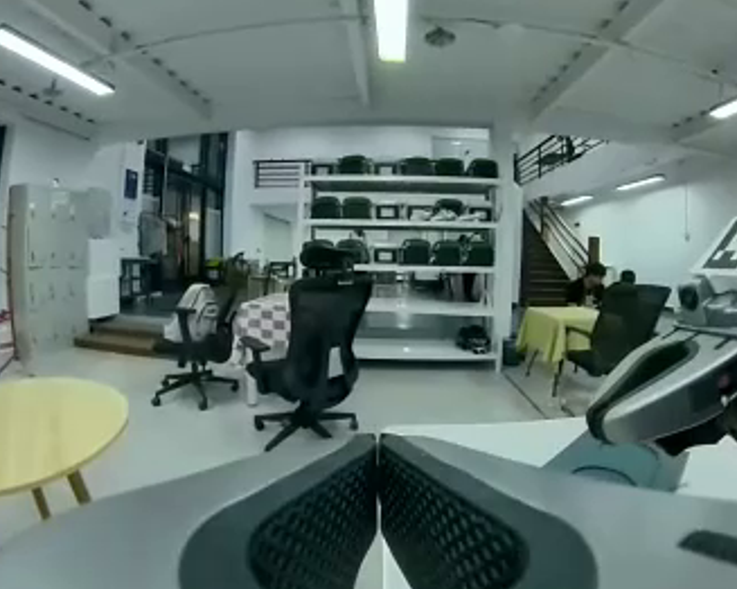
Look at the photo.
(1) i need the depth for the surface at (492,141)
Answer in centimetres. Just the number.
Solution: 344
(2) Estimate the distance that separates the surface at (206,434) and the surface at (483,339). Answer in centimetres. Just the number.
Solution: 259
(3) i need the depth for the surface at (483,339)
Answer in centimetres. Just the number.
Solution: 333
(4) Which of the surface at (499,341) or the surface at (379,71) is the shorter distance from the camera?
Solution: surface at (379,71)
